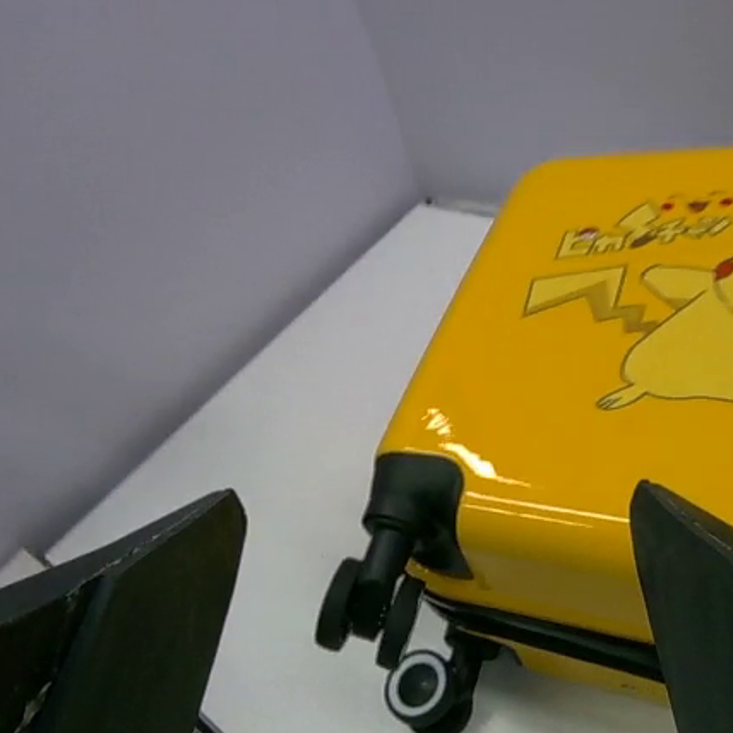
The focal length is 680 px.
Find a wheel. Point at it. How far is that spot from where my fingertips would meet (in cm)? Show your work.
Where the fingertips would meet: pixel (435, 502), depth ≈ 14.9 cm
Wheel: pixel (331, 631), depth ≈ 36.9 cm
Forward = object depth - fingertip depth = 36.9 - 14.9 = 22.0 cm
Right of the fingertips ≈ -6.4 cm
Down from the fingertips ≈ 9.9 cm
Distance = √(forward² + right² + down²) = √(22.0² + (-6.4)² + 9.9²) = 25.0 cm
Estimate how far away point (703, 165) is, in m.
0.496
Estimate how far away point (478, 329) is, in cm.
44.4
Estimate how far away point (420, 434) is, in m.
0.398
